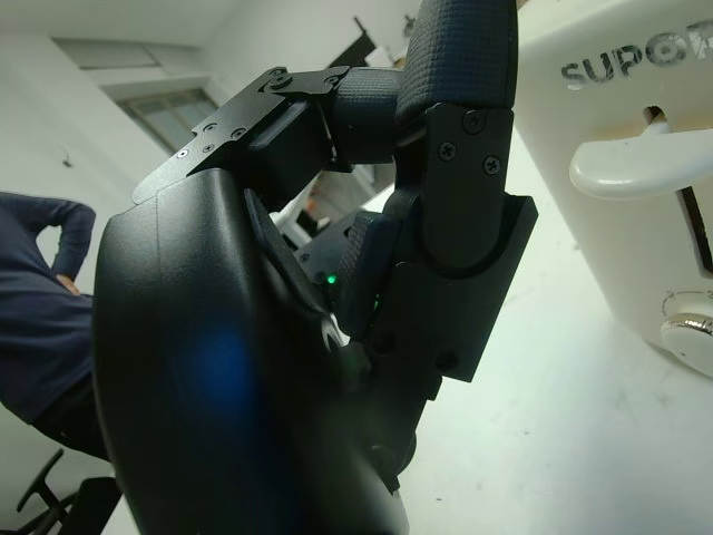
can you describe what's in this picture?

a black robot gripper is over a white surface next to a cream-coloured appliance with a lever and a dial, with a person in dark clothes standing in the background of a white room.

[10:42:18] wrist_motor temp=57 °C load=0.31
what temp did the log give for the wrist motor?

the log gave 57 °C for the wrist motor.

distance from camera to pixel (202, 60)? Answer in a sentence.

Its depth is about 3.454 m.

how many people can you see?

there's one person, partly in view.

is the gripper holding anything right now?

no, it doesn't look like the gripper is holding anything.

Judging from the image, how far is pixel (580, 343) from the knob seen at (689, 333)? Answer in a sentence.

It's about 0.075 m.

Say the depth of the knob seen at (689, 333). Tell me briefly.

Somewhere near 0.104 m.

